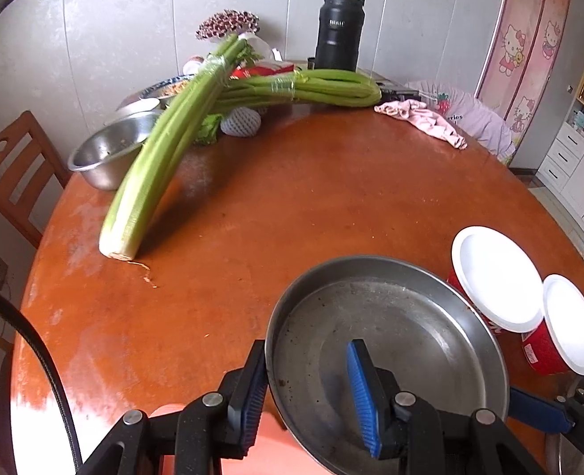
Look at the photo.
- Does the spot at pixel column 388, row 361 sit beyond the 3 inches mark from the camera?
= yes
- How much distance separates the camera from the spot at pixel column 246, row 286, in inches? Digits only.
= 9.1
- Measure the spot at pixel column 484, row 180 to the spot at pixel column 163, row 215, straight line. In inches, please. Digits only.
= 19.3
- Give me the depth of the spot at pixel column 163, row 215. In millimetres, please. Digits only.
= 293
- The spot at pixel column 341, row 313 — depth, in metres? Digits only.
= 0.150
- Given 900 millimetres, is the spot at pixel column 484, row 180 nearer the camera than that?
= yes
